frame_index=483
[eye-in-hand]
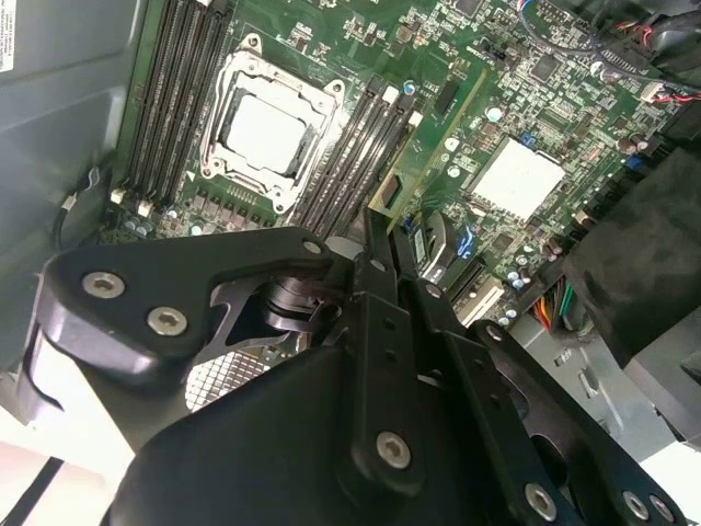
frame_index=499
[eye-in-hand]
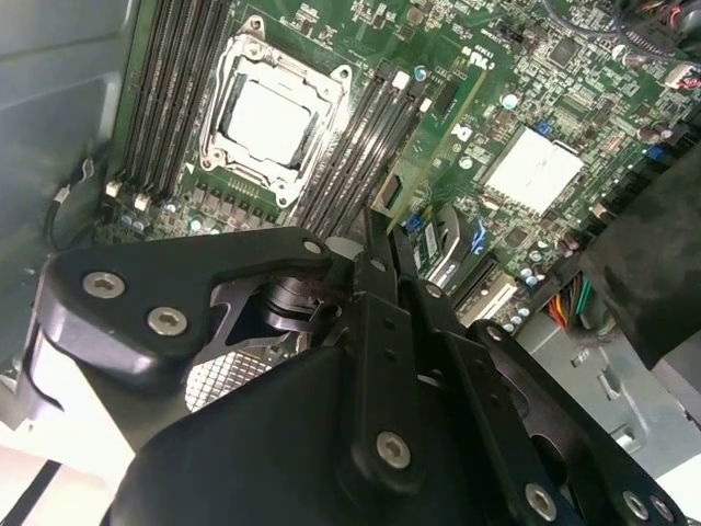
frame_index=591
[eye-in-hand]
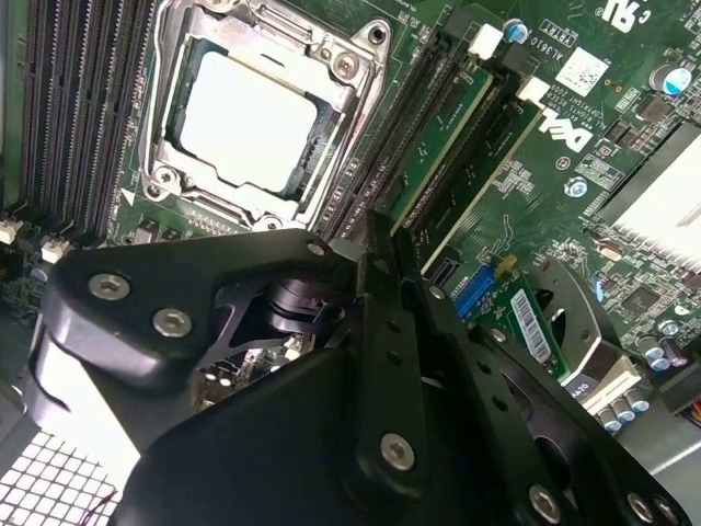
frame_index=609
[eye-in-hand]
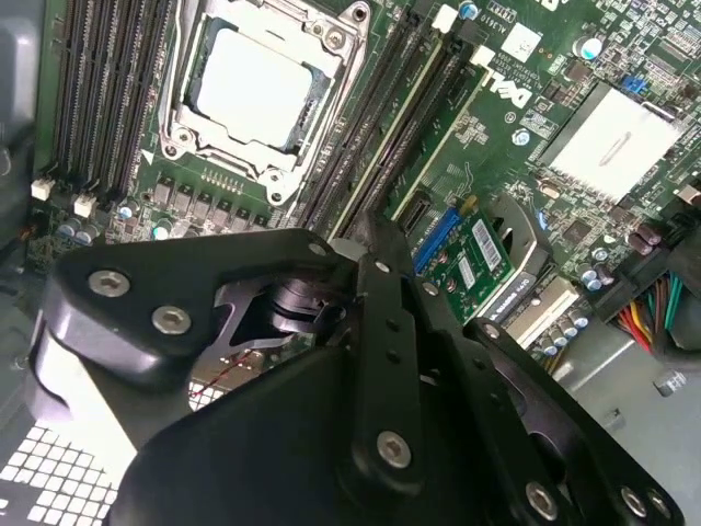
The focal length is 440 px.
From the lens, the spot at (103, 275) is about 74 mm away.
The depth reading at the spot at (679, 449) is 201 mm.
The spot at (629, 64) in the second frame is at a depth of 237 mm.
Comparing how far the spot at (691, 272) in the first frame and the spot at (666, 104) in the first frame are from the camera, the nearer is the spot at (691, 272) in the first frame.
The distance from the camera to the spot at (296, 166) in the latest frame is 214 mm.
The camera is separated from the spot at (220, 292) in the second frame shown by 91 mm.
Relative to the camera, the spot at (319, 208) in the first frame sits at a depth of 312 mm.
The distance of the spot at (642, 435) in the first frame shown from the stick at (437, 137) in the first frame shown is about 201 mm.
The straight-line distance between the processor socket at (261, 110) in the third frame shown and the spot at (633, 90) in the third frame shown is 128 mm.
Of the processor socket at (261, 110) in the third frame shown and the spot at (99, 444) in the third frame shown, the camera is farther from the processor socket at (261, 110) in the third frame shown.
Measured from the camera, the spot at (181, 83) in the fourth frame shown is 191 mm away.
